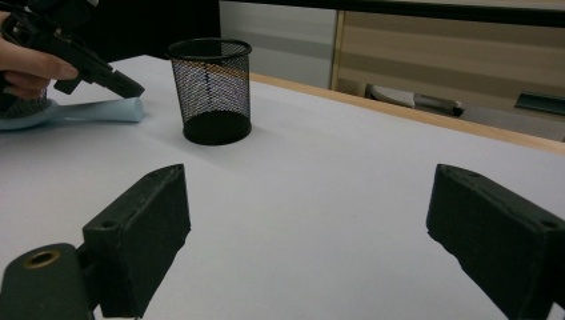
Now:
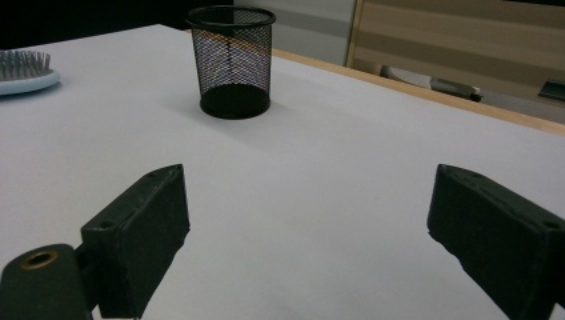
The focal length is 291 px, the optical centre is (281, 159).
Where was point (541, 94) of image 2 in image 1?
[517, 105]
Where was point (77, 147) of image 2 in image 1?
[60, 180]
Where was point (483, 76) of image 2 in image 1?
[462, 91]
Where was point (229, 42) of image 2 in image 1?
[208, 72]
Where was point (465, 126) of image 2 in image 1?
[440, 141]
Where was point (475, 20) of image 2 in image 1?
[449, 39]
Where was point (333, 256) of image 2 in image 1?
[311, 277]
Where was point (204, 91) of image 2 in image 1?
[187, 119]
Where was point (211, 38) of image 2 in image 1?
[190, 69]
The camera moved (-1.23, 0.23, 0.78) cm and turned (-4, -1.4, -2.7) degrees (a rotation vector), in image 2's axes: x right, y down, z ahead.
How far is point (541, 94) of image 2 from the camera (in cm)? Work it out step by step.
Match in image 1: (517, 105)
Lens distortion: small
With the camera's turn undone = (517, 105) rotated by (4, 1.4, 2.7) degrees = (535, 94)
Shift in x = 535 - 541 = -6 px, too small to triangulate
Depth: about 110.5 cm
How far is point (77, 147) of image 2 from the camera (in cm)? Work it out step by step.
Match in image 1: (60, 180)
Lens distortion: small
With the camera's turn undone = (60, 180) rotated by (4, 1.4, 2.7) degrees = (71, 149)
Shift in x = 71 - 77 = -6 px, too small to triangulate
Depth: about 26.3 cm
